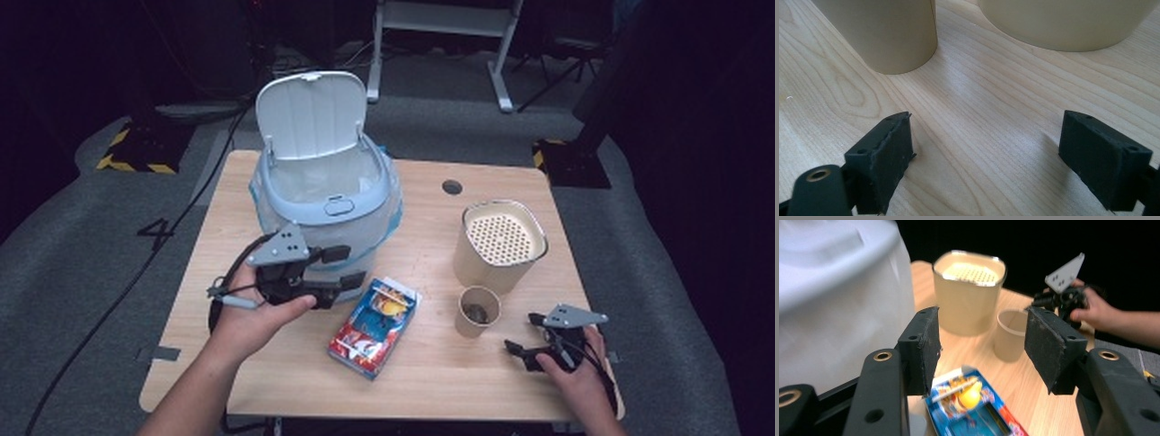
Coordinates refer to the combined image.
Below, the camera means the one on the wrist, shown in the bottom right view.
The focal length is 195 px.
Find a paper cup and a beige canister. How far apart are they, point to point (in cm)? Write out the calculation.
Paper cup: at (1010, 335), depth: about 32.5 cm
Beige canister: at (969, 291), depth: about 34.8 cm
Gap in the image plane: about 10.3 cm
Depth gap = 34.8 - 32.5 = 2.3 cm
Distance = sqrt(gap in the image plane^2 + depth gap^2) = sqrt(10.3^2 + 2.3^2) = 10.6 cm
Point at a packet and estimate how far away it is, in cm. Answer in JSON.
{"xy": [972, 405], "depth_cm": 26.1}
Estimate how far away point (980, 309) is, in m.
0.379
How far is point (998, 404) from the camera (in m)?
0.261
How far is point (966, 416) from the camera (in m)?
0.284
